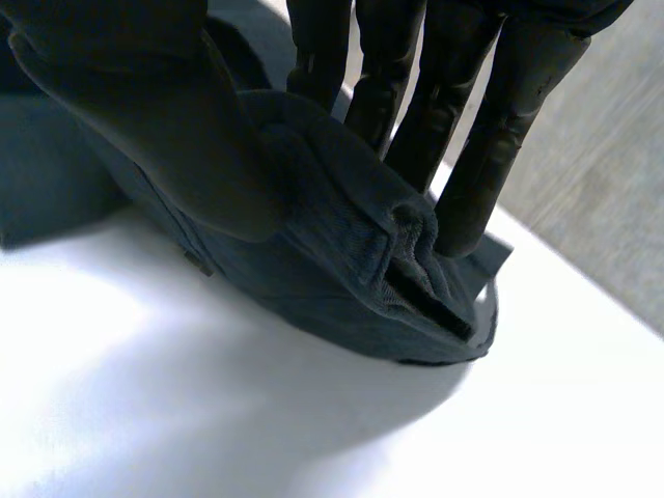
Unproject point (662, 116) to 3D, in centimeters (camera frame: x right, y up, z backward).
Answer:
(42.8, 16.5, -51.8)

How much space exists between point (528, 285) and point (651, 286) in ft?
0.563

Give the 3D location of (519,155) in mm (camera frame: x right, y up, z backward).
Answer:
(300, 142, -639)

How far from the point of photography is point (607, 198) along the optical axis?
56.2 centimetres

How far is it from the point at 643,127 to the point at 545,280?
0.785 ft

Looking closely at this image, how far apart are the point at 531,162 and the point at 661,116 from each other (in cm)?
16.1

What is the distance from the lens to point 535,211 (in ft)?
2.055

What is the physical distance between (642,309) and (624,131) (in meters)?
0.241

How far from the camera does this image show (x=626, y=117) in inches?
21.42

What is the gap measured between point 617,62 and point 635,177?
0.159 meters

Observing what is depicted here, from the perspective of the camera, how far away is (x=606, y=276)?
0.565m

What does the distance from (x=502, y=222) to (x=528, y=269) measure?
0.097 m

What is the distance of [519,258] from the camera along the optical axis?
555 millimetres

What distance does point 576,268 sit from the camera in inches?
23.17

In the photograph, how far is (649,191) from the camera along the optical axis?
52.9 cm

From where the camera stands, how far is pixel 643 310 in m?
0.538

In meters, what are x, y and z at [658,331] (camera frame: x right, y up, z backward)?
(0.431, -0.112, -0.529)

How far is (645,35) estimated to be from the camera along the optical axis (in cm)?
52.7
